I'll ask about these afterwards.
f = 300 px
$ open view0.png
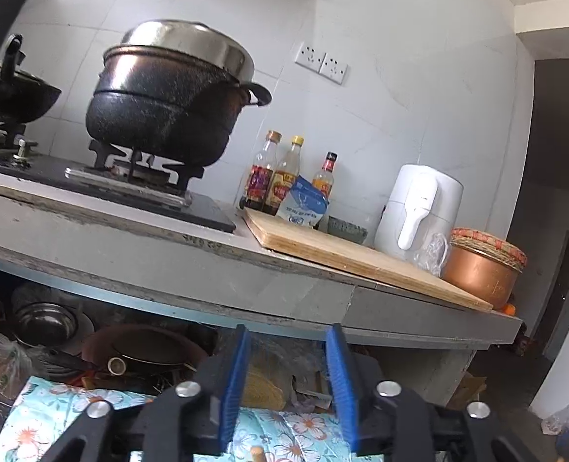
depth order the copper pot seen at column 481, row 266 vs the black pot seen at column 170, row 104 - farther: the copper pot
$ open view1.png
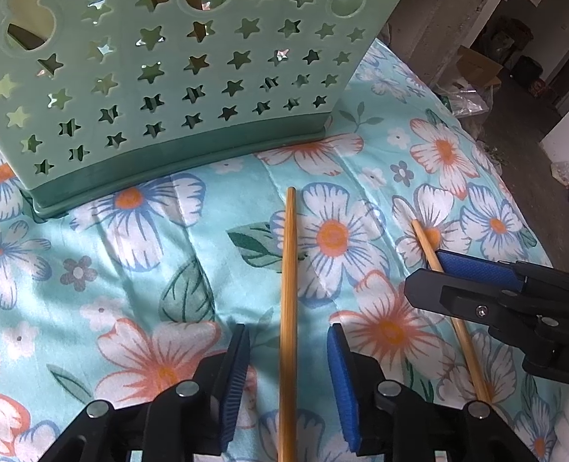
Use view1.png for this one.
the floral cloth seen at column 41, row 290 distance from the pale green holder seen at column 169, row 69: 10.7 centimetres
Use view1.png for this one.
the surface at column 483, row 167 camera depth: 21.7 centimetres
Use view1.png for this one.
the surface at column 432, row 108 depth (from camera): 23.6 centimetres
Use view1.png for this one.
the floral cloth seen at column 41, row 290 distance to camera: 9.8 centimetres
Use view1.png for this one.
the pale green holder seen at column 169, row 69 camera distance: 10.0 centimetres
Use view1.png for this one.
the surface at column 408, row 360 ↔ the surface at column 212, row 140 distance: 14.8 centimetres
